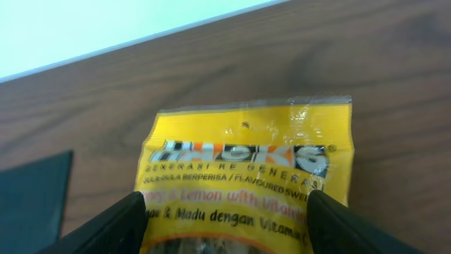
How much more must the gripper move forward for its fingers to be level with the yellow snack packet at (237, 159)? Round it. It's 2 cm.
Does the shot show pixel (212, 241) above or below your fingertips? In the shot, pixel (212, 241) is below the fingertips.
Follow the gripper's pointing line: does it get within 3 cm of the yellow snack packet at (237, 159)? yes
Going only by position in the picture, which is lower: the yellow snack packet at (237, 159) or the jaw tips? The jaw tips are lower in the picture.
